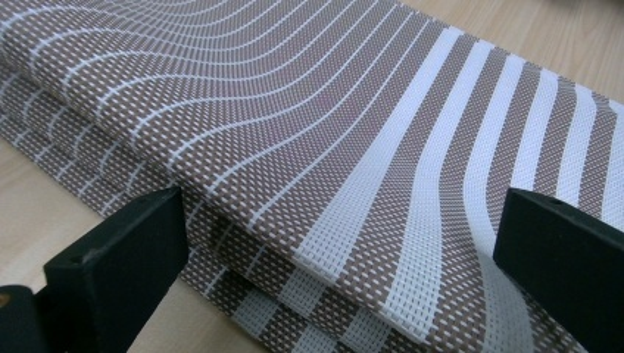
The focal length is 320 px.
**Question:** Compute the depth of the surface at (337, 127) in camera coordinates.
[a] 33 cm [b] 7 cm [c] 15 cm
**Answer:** c

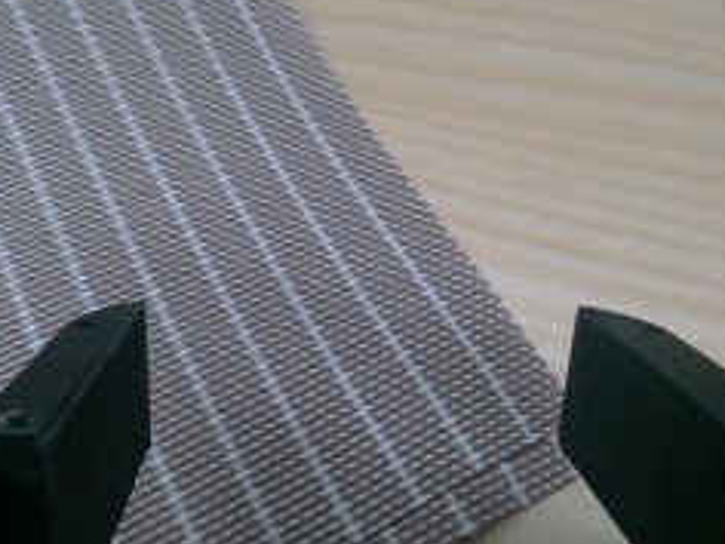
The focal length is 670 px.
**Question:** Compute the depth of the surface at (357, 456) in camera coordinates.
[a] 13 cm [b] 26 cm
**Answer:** a

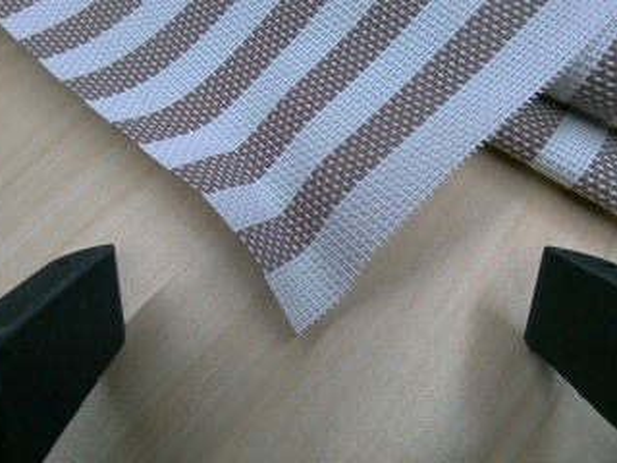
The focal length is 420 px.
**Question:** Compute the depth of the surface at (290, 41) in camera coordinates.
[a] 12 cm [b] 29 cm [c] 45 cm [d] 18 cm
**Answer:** a

